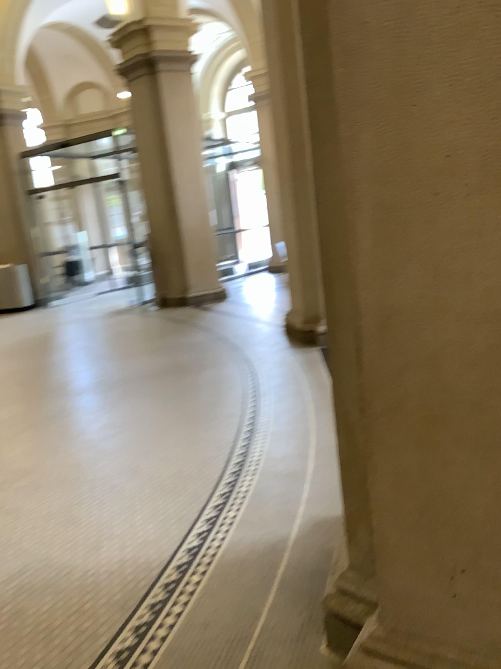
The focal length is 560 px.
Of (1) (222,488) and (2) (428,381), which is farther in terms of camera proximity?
(1) (222,488)

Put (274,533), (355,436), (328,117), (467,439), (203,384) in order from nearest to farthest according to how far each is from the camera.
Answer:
(467,439)
(328,117)
(355,436)
(274,533)
(203,384)

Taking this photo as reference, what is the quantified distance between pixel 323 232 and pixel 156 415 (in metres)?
3.06

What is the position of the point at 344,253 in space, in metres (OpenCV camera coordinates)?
(0.23, -0.19, 1.37)

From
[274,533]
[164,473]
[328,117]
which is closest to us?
[328,117]

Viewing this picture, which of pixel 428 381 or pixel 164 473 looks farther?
pixel 164 473

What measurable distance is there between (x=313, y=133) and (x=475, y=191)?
0.55 metres

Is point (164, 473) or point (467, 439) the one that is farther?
point (164, 473)

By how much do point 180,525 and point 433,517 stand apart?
165 centimetres

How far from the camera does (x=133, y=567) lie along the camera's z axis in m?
2.44

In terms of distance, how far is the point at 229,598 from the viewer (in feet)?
7.10

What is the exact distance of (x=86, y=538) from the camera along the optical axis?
2709mm

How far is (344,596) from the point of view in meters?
1.79

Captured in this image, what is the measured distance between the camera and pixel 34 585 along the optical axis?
239cm

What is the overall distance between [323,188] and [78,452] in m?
2.94

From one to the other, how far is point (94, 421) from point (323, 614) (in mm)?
2949

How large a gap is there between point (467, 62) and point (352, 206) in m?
0.36

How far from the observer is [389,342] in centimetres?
134

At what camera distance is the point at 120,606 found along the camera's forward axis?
2.19m

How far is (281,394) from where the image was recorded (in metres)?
4.48

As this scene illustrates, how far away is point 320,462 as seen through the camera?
126 inches

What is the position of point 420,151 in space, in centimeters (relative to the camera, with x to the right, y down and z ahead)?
(36, -39, 121)

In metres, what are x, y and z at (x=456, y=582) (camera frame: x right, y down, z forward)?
(0.51, 0.63, 1.40)
